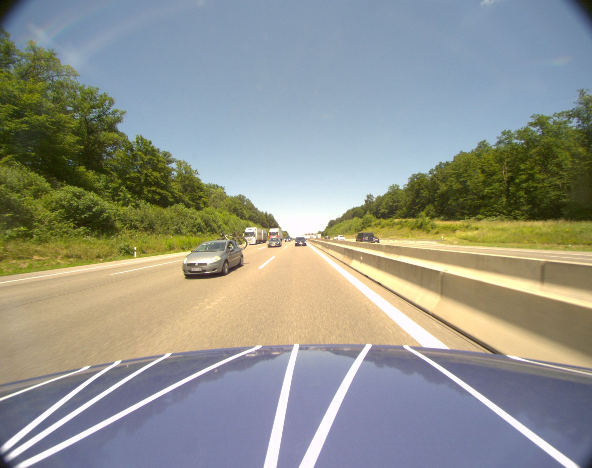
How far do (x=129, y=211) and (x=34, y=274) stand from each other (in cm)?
1887

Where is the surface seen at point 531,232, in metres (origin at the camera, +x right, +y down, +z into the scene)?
(31.54, -0.12, 28.55)

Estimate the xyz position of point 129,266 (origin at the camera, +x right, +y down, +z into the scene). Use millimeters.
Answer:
(-11472, 2263, 14665)

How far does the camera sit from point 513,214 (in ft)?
142

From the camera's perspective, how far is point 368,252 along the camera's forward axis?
48.7 feet

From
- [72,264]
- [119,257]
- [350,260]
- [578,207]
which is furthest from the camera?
[578,207]

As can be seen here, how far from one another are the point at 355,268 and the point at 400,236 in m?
61.6

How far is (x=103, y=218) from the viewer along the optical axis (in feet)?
74.5

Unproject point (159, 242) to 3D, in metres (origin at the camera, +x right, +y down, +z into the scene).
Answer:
(-19.20, 1.21, 30.09)

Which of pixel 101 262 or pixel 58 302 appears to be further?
pixel 101 262

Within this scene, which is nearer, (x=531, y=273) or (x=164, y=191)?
(x=531, y=273)

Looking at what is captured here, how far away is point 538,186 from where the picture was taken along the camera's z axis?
43619 millimetres

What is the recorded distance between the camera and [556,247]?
966 inches

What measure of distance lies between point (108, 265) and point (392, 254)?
64.6ft

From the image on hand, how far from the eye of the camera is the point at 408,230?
208ft

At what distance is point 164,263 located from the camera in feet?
52.5

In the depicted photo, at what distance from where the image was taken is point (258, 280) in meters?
8.09

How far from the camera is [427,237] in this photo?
45.9 meters

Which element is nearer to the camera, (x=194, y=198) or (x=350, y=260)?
(x=350, y=260)

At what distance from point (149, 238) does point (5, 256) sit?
49.6ft

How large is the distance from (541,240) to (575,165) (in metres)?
20.0

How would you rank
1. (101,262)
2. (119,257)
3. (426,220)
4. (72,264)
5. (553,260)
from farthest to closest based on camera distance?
(426,220)
(119,257)
(101,262)
(72,264)
(553,260)

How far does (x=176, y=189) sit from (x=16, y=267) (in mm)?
50489
